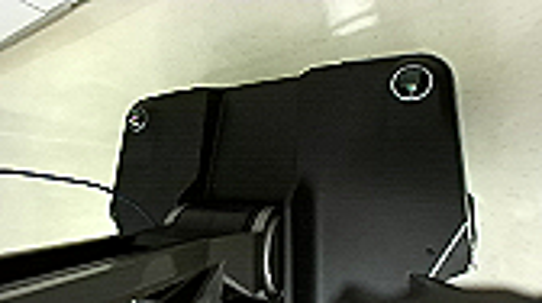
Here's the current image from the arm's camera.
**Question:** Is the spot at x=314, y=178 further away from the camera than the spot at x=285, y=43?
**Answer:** Nope

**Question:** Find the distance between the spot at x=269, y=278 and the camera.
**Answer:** 0.379m

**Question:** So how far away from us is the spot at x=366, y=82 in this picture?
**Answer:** 0.456m

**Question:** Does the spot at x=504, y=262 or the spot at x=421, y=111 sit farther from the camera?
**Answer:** The spot at x=504, y=262

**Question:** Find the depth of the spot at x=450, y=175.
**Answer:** 0.397m

